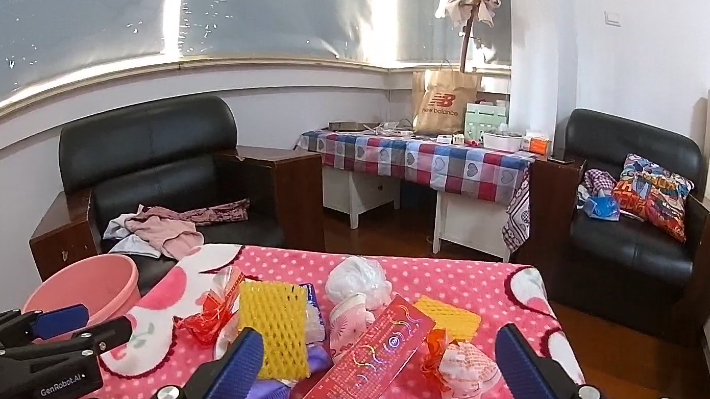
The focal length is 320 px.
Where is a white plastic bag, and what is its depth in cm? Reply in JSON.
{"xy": [356, 274], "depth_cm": 32.3}
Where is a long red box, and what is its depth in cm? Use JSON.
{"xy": [350, 387], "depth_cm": 20.5}
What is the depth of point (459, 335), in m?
0.286
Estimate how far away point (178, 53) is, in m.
1.018
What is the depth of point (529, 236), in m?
1.087
